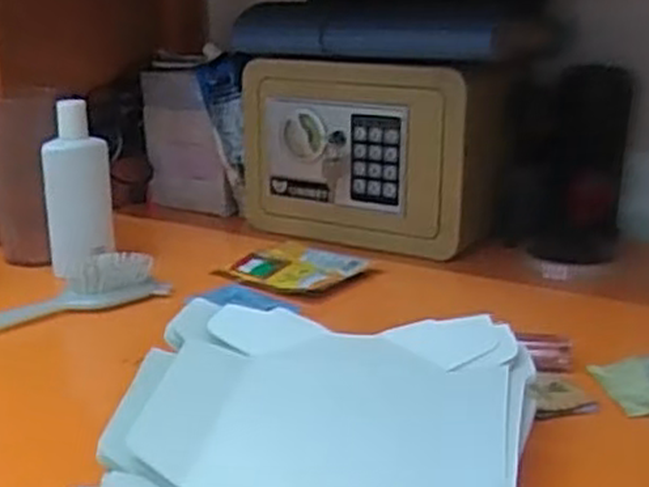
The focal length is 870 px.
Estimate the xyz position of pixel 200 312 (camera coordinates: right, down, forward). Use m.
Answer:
(-0.072, 0.040, 0.511)

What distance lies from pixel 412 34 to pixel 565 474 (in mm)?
402

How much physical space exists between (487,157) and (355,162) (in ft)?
0.429

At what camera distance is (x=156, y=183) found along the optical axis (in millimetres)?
957

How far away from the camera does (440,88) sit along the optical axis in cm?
72.8

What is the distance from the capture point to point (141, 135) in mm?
952

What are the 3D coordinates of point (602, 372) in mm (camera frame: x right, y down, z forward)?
(175, 81, 547)

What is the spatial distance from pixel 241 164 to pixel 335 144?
0.127 m

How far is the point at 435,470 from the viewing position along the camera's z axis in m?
0.390

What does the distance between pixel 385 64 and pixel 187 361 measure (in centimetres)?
37.5

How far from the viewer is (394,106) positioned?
0.755 meters

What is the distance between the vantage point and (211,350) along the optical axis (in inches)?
19.03

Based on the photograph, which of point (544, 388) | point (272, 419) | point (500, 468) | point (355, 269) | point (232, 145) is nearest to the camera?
point (500, 468)

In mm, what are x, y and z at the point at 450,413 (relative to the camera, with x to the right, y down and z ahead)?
(62, 83, 426)

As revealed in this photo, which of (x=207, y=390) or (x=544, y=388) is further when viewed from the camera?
(x=544, y=388)

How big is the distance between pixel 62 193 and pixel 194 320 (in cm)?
27.1

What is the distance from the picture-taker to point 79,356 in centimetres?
79.8

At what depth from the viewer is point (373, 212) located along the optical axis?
78.9cm

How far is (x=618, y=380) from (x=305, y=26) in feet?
1.386

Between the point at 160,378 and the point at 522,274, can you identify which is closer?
the point at 160,378

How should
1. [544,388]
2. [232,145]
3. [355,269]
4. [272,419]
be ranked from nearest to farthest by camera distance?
[272,419]
[544,388]
[355,269]
[232,145]

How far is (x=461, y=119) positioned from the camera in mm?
728

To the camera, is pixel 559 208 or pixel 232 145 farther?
pixel 232 145
